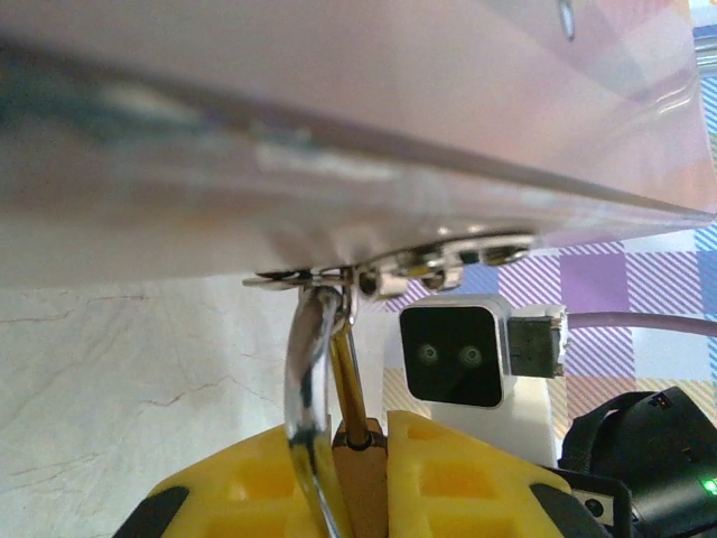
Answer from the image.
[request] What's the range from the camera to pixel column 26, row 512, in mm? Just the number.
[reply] 139
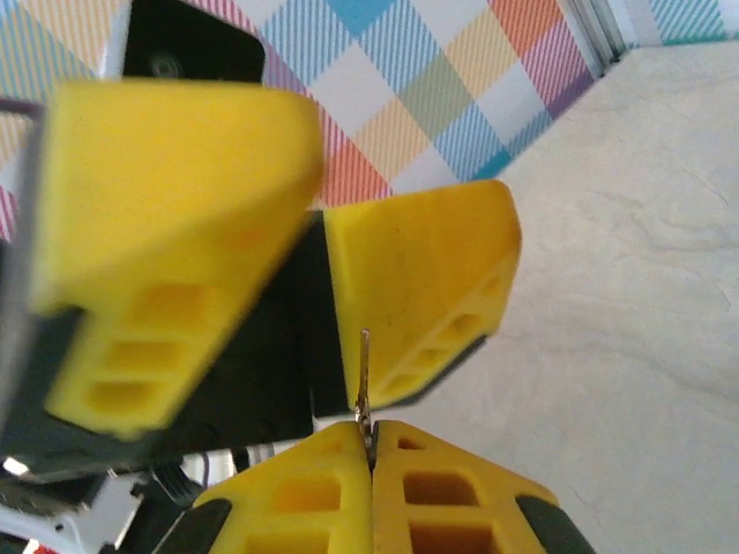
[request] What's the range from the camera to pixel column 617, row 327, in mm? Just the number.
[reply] 362
